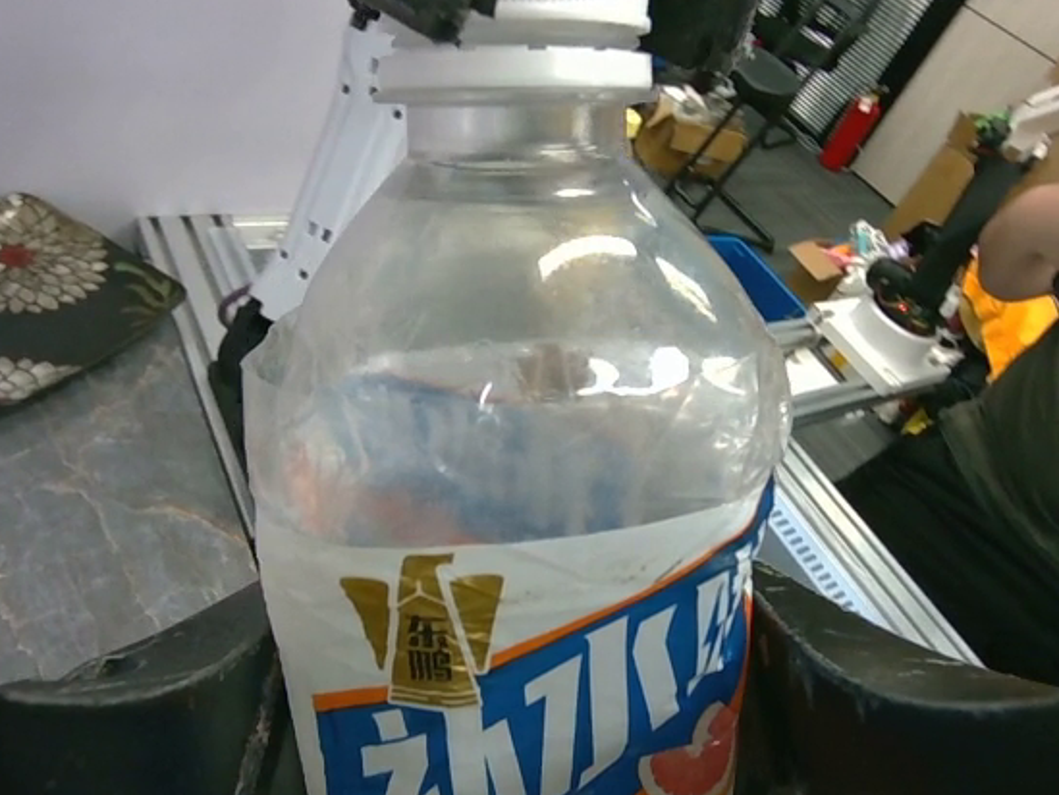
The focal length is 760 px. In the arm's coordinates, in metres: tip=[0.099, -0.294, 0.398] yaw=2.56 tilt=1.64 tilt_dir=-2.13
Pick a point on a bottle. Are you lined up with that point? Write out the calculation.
Bottle: pixel (515, 406)
Where the gripper would land if it went straight down: (529, 508)
Gap right in the image ≈ -0.021 m
Gap up in the image ≈ -0.040 m (measured parallel to the ground, though from here the point appears above the landing spot)
Image right, in the arm's axes = (cos(yaw), sin(yaw)) = (cos(2.56), sin(2.56)) = (-0.836, 0.549)
Image up, in the arm's axes = (-sin(yaw), cos(yaw)) = (-0.549, -0.836)
Move = gap right × image right + gap up × image up = -0.021 × (-0.836, 0.549) + (-0.040) × (-0.549, -0.836) = (0.040, 0.022) m
New position = tip + move = (0.099, -0.294) + (0.040, 0.022) = (0.139, -0.272) m
Length of the move = √(0.040² + 0.022²) = 0.046 m
Lined up (within 0.02 m)? 0.046 ≥ 0.02, so no
